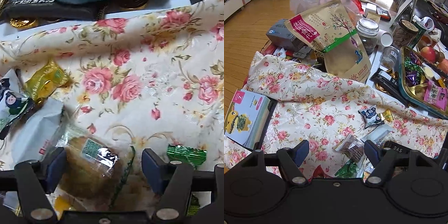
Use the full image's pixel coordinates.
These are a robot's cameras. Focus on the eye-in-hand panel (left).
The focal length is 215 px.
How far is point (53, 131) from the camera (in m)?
0.18
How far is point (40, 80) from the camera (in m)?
0.20
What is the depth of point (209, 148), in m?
0.17
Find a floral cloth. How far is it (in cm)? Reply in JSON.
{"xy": [187, 50], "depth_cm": 19.5}
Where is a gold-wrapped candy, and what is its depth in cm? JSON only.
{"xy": [46, 79], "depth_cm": 19.5}
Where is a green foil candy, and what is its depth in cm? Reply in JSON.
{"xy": [187, 155], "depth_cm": 16.4}
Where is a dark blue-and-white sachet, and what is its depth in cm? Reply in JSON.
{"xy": [9, 102], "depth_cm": 18.1}
